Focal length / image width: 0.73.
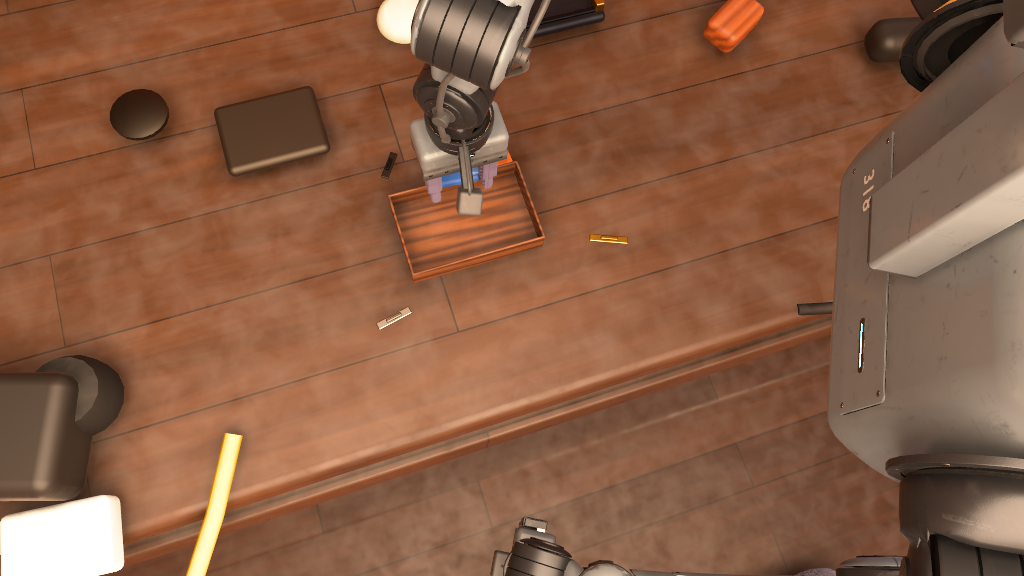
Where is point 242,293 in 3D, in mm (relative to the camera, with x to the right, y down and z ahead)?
(-328, 7, 918)

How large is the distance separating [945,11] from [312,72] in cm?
75.4

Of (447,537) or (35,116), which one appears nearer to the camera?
(35,116)

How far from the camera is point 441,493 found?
159.5 cm

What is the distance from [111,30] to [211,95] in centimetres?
17.1

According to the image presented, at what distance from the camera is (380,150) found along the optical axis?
0.989 metres

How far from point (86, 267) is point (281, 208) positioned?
0.240 meters

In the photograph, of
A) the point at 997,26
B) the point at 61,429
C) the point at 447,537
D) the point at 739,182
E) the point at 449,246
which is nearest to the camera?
the point at 997,26

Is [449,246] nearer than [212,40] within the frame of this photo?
Yes

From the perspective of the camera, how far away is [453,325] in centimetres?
92.4

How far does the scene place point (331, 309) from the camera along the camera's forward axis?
3.018 feet

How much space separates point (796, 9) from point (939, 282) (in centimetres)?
73.9

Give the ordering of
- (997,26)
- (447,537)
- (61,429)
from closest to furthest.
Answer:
(997,26) → (61,429) → (447,537)

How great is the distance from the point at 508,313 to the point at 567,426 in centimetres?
78.2

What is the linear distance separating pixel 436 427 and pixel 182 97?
549 millimetres

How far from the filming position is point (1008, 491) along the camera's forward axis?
0.420 meters

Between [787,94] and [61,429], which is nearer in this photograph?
[61,429]

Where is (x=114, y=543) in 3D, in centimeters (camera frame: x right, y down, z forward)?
(-42.0, 27.0, 79.8)

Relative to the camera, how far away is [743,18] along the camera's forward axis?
3.424ft

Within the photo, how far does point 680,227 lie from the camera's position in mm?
985

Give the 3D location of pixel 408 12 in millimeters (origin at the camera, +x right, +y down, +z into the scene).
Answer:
(-141, -376, 1031)

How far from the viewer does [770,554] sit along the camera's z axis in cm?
160.3

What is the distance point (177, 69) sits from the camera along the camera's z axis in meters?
1.005
